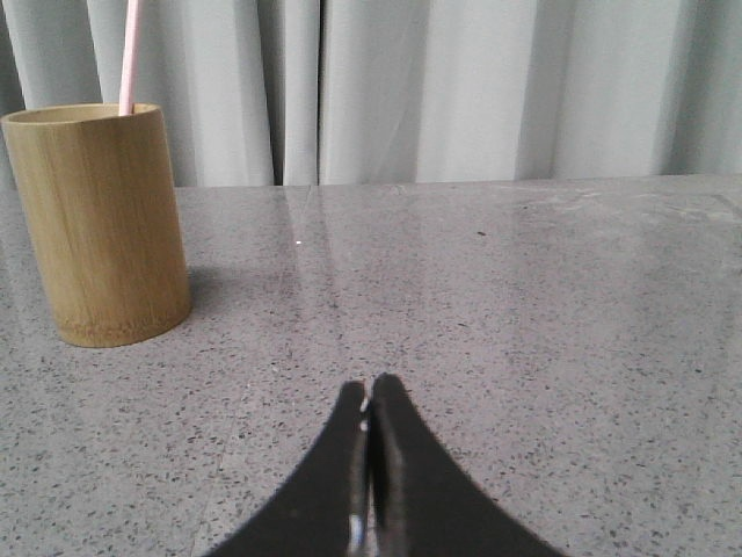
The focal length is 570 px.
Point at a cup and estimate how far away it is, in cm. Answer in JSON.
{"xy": [91, 167], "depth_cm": 29.1}
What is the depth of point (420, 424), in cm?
9.2
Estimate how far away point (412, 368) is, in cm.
30.5
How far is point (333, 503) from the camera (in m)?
0.071
